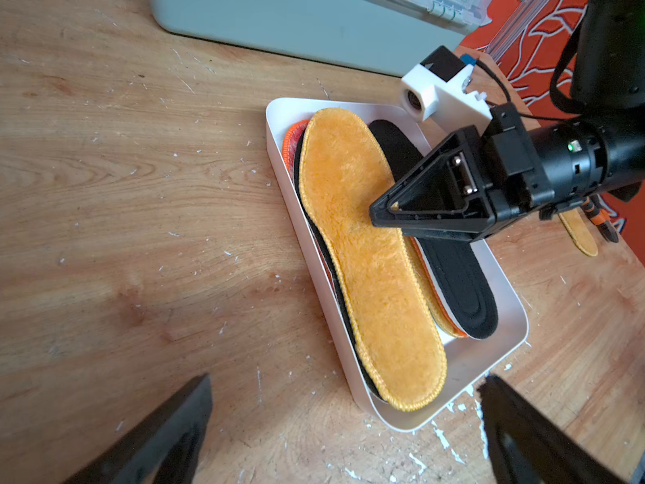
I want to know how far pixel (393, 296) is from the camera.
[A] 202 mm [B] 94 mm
[A]

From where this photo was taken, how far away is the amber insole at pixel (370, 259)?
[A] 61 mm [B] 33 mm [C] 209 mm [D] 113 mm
[C]

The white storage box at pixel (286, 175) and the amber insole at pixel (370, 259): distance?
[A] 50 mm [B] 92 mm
[B]

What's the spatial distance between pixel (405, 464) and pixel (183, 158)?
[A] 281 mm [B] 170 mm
[A]

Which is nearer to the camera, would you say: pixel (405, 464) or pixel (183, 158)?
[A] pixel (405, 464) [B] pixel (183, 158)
[A]

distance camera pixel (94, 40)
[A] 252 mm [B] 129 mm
[A]

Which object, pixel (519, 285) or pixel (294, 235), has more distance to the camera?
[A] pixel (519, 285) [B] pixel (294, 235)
[A]

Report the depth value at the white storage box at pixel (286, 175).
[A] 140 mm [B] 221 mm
[B]

